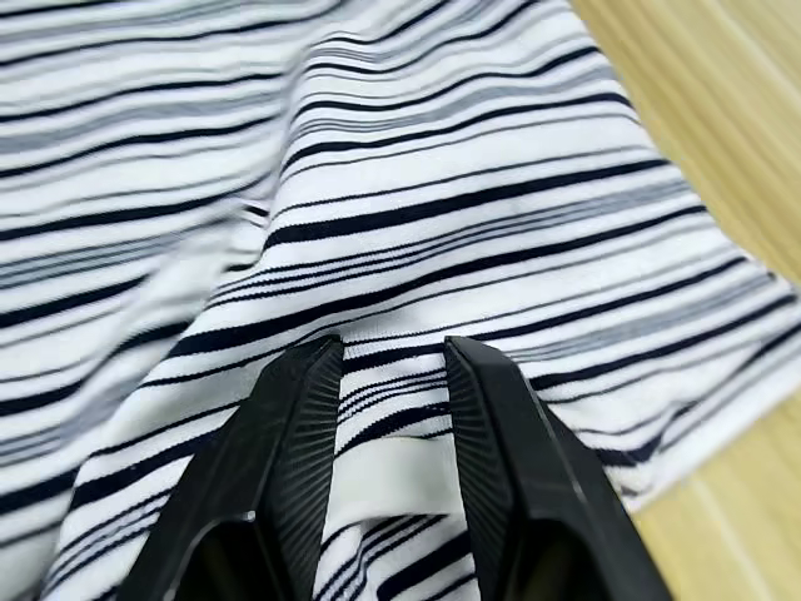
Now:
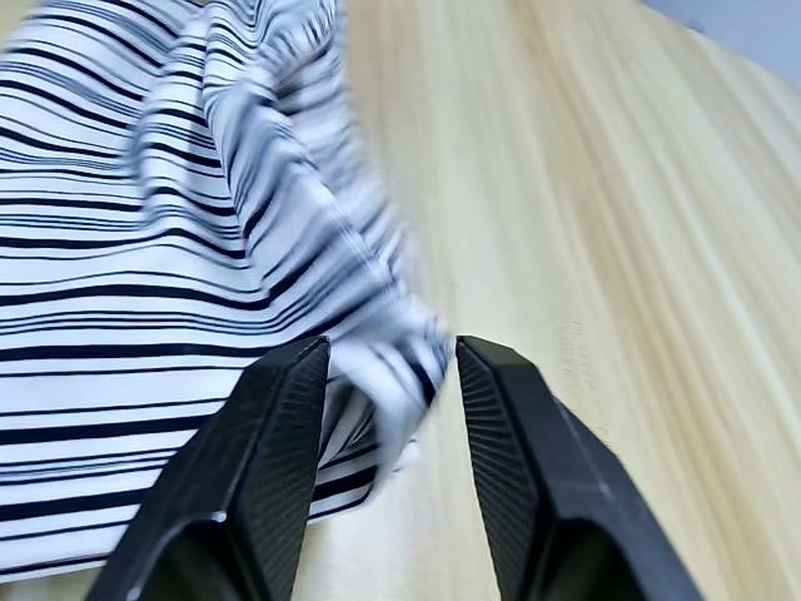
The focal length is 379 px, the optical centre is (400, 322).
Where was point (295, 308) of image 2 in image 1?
moved
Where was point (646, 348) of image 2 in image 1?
[691, 81]
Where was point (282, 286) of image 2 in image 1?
moved
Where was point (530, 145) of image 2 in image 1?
out of view
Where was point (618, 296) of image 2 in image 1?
[636, 24]
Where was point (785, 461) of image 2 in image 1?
out of view
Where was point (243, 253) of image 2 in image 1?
moved
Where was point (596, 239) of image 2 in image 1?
out of view
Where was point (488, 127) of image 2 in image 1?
out of view
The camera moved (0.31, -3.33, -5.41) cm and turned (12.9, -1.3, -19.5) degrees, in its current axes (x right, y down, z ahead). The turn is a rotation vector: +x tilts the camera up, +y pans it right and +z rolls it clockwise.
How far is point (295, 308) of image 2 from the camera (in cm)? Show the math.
In image 1: it moved, so can't triangulate
Depth ~ 14.6 cm
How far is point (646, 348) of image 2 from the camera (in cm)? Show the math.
In image 1: (691, 81)
Lens distortion: small
Without the rotation = (691, 81) rotated by (-12.9, 1.3, 19.5) degrees = (727, 283)
Disparity in x = 727 - 646 = 81 px
Pixels from centre = 727 - 400 = 327 px
Depth = (focal length * move right - pixels from centre * move ahead) / disparity = (379 * 0.31 - 327 * (-5.41)) / 81 = (117.49 - (-1769.07)) / 81 = 1886.56 / 81 = 23.3 cm
